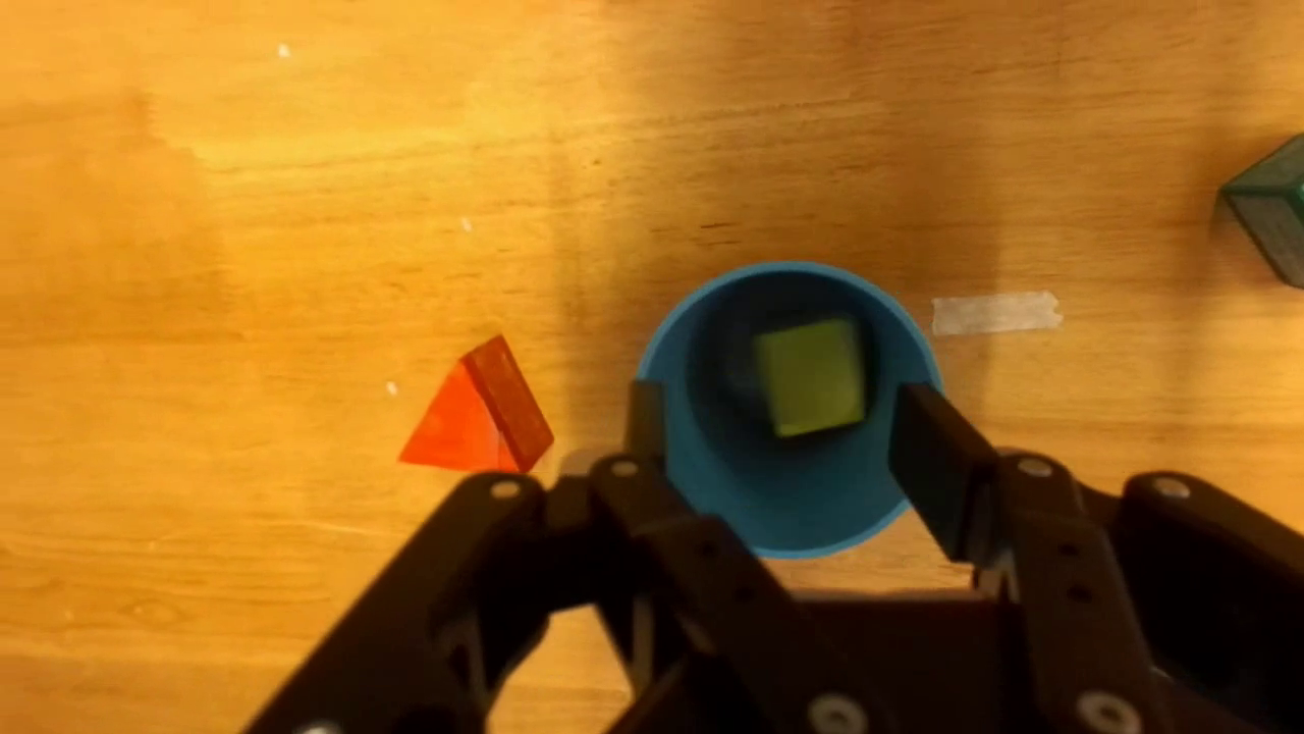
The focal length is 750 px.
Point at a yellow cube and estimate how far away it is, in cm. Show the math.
Position in the image: (813, 378)
Endpoints: (801, 325), (823, 430)
Span in the image = √((823 - 801)² + (430 - 325)²) = 107 px
Real span ≈ 3.6 cm
Distance = focal length × real span / span in the image = 750 × 3.6 / 107 = 25.2 cm
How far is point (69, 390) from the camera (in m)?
0.33
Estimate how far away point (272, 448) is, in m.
0.32
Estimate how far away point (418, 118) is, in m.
0.27
